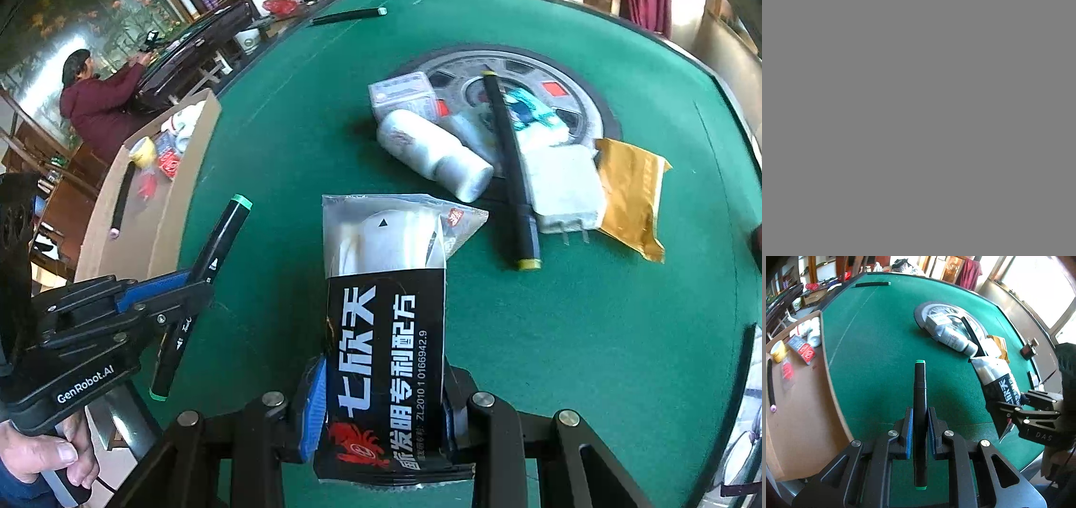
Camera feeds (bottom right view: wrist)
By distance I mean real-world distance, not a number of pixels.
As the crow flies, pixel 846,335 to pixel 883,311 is 11.3 cm.
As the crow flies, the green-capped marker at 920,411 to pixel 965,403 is 10.8 cm.
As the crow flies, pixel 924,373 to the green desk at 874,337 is 14.2 cm.
